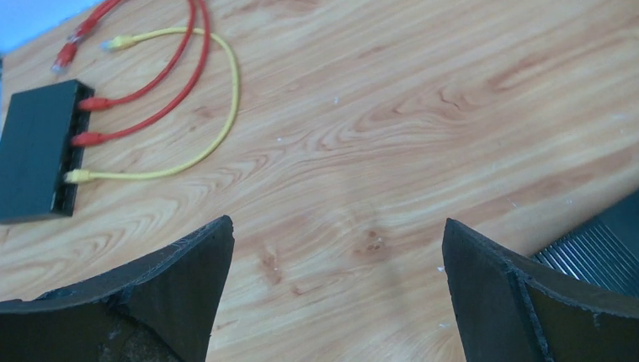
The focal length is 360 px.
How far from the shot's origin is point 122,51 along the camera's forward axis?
0.456 metres

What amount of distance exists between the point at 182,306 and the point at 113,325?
0.105ft

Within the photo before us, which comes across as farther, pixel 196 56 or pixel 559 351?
pixel 196 56

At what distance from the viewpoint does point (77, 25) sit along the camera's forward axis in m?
0.503

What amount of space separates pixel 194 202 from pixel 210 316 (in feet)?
0.817

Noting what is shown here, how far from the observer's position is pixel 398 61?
1.079ft

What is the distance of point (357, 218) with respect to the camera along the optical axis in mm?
299

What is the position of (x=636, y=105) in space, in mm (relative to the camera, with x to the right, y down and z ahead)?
(233, -56, 252)

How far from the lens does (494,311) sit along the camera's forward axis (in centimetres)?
9.8

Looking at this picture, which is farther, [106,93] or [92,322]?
[106,93]

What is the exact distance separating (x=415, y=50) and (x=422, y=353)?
0.831 feet

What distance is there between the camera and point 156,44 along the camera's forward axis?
440mm

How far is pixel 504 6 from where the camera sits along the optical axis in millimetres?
310

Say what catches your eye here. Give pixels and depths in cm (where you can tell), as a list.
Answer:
- switch (633,240): 20.9 cm
- yellow cable (234,98)

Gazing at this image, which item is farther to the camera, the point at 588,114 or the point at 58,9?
the point at 58,9

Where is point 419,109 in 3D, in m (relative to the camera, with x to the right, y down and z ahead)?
(0.086, -0.061, 0.309)

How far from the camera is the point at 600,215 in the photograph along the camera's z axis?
219 millimetres

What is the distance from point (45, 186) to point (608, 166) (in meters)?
0.518
